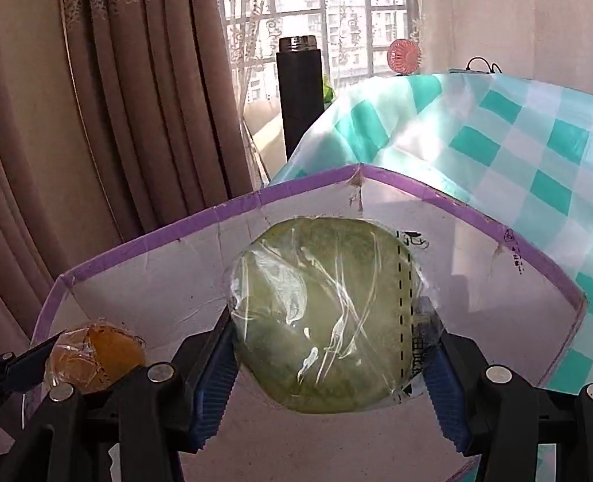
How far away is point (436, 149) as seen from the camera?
1.258ft

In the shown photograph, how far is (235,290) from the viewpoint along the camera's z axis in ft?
0.345

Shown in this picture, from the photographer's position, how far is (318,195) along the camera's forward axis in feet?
1.085

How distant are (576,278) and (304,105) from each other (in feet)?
1.409

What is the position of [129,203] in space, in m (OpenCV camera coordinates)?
(-0.422, -0.087, 0.818)

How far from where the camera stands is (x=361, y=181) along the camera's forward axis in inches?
13.21

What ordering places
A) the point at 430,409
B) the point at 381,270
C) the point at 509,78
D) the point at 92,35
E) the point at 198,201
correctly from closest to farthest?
the point at 381,270 → the point at 430,409 → the point at 509,78 → the point at 92,35 → the point at 198,201

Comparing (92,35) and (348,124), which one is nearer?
(348,124)

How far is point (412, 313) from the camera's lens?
93 millimetres

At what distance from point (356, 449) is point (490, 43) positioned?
1.039 meters

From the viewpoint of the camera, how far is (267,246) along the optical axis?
106mm

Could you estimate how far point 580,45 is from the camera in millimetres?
649

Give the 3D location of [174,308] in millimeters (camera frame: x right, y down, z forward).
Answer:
(-118, 66, 324)

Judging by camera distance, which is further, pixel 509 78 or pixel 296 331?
pixel 509 78

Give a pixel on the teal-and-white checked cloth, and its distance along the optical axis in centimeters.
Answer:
[585,159], 35.9 centimeters

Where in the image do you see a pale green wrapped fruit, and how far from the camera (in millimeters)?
[327,314], 95 millimeters

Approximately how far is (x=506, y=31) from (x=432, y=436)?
38.30 inches

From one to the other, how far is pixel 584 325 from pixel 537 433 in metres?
0.312

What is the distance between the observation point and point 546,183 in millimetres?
354
